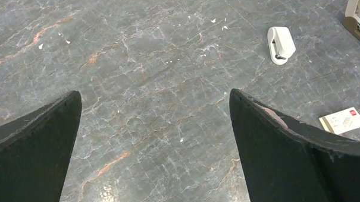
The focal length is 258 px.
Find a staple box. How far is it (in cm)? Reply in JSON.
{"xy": [342, 121], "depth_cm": 38.6}
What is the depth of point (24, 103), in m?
0.40
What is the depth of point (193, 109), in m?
0.41
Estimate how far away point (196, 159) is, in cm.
37.4
